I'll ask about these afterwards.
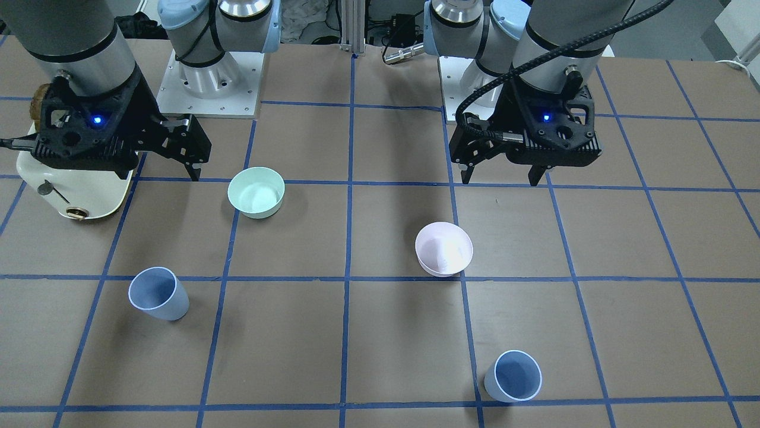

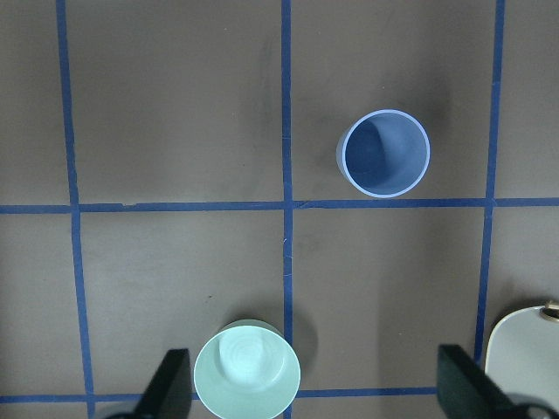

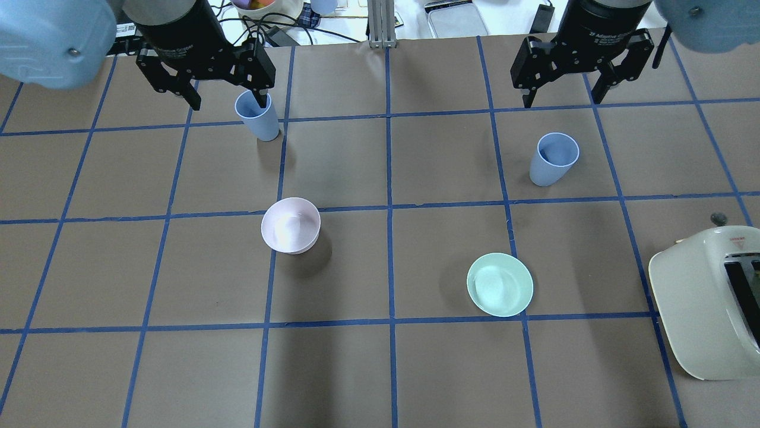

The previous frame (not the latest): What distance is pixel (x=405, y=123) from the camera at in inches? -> 14.5 inches
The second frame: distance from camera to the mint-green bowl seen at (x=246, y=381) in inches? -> 19.6 inches
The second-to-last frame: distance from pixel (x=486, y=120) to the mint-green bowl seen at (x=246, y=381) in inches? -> 16.5 inches
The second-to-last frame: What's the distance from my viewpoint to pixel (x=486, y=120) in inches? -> 18.1 inches
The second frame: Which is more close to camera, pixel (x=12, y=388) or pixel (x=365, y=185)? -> pixel (x=365, y=185)
